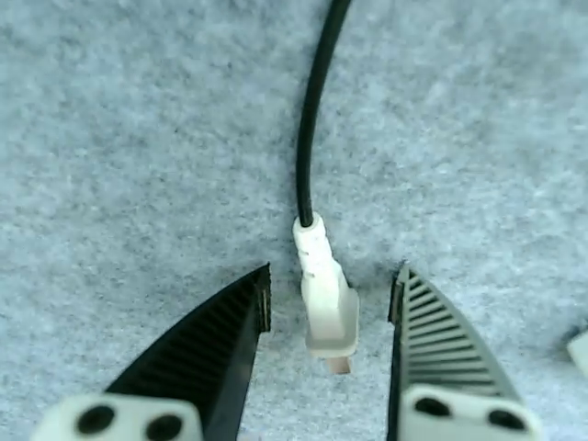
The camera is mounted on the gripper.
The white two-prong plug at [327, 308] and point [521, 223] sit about 5.5 centimeters from each other.
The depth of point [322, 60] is 8.1 centimeters.
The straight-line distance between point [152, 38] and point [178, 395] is 7.0 centimeters.
